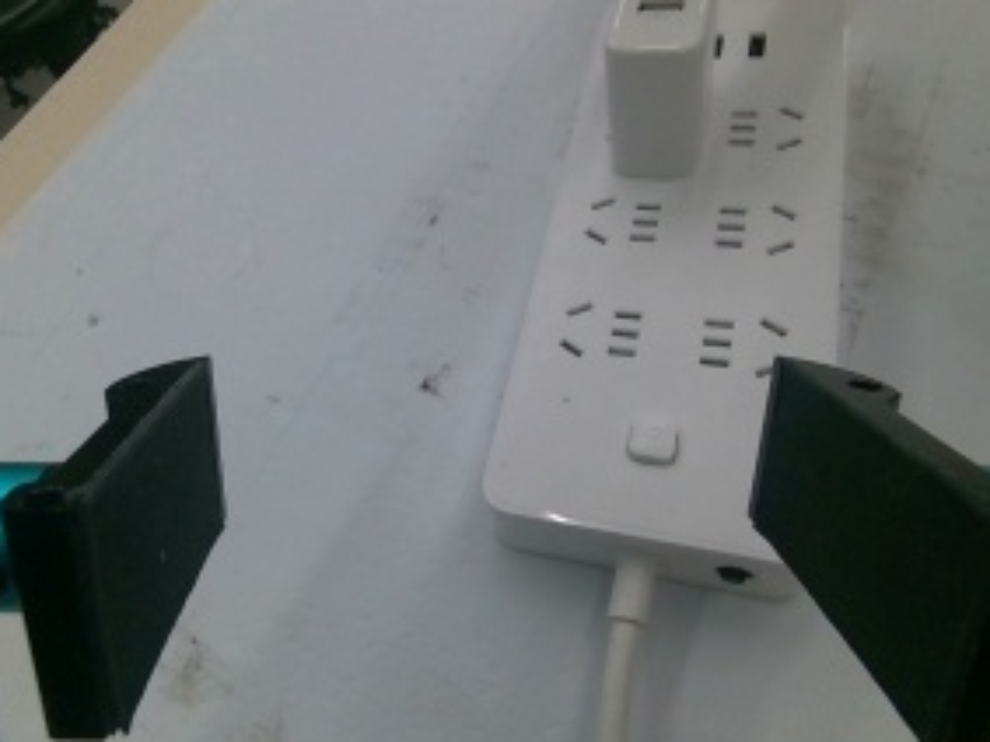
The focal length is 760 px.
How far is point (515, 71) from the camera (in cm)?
33.3
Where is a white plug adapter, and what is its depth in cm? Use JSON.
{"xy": [659, 40], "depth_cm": 20.8}
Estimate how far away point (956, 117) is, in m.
0.265
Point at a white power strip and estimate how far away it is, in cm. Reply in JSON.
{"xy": [690, 264], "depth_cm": 22.7}
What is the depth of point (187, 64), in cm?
39.8
